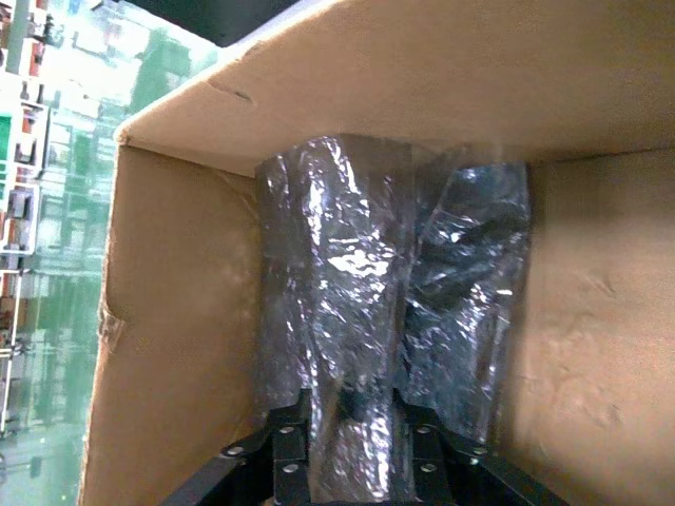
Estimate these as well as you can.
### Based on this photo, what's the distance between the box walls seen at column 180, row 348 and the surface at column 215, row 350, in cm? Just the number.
2.5

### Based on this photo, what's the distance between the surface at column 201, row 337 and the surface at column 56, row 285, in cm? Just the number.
484.3

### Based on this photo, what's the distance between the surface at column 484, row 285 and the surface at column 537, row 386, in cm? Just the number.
5.7

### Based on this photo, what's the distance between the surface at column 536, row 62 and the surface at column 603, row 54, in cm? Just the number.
1.8

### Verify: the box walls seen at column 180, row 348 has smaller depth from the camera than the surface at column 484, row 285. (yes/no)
no

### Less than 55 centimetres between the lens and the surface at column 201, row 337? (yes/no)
yes

